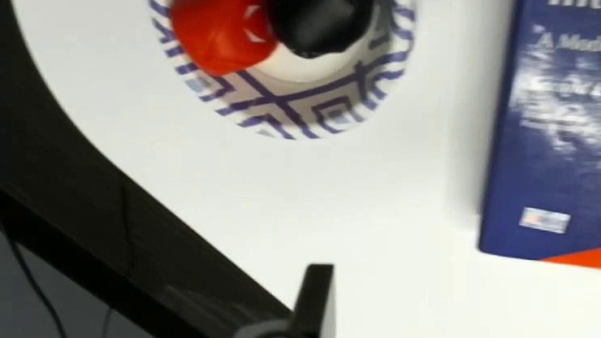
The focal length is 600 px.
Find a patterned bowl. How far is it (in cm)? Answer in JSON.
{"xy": [298, 97], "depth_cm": 36.6}
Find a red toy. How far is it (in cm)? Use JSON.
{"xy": [218, 15], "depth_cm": 31.8}
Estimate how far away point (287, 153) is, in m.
0.416
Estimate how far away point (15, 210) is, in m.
1.536
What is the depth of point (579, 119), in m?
0.320
